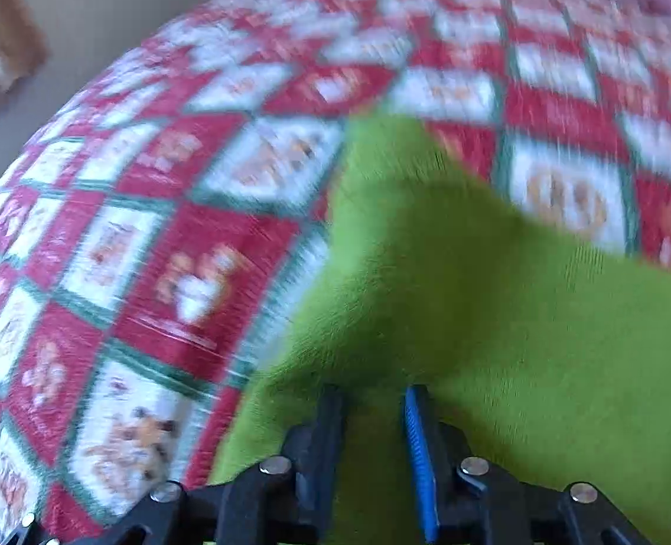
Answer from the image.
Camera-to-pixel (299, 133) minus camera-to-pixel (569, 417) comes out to 15cm.
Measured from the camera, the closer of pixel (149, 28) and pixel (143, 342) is pixel (143, 342).
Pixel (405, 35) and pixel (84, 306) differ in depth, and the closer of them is pixel (84, 306).
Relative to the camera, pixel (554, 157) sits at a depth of 19cm.
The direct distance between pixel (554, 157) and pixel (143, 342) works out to 26cm.
